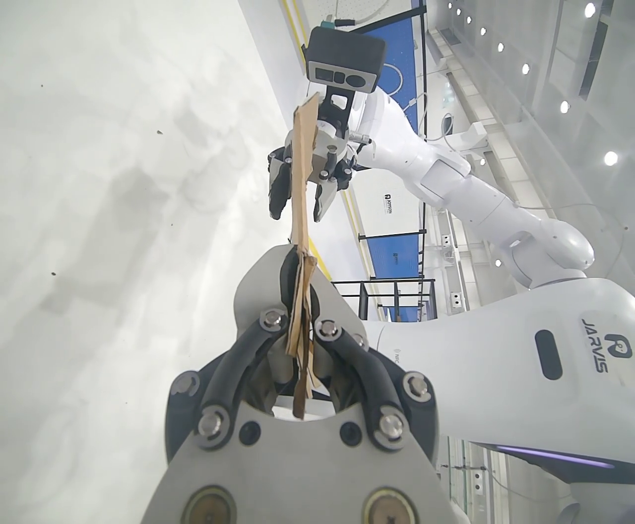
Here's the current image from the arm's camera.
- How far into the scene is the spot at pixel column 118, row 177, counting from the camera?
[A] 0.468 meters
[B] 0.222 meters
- [B] 0.222 meters
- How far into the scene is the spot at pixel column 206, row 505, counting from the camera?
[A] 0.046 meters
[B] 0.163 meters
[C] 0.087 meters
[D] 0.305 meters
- [A] 0.046 meters
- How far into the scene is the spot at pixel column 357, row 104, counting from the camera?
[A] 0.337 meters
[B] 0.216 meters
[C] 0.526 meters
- [A] 0.337 meters
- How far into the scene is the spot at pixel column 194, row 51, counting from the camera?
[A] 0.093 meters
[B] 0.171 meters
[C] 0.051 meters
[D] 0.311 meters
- [D] 0.311 meters
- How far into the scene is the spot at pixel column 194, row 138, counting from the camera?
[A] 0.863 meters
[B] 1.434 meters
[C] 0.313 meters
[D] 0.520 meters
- [C] 0.313 meters
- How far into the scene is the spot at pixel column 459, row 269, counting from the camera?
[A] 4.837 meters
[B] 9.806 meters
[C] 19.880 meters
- [A] 4.837 meters
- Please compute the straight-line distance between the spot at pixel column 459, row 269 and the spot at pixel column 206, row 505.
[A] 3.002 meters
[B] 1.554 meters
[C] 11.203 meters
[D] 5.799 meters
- [D] 5.799 meters
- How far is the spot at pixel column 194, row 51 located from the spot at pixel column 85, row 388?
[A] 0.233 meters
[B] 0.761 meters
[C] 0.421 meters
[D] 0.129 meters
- [C] 0.421 meters
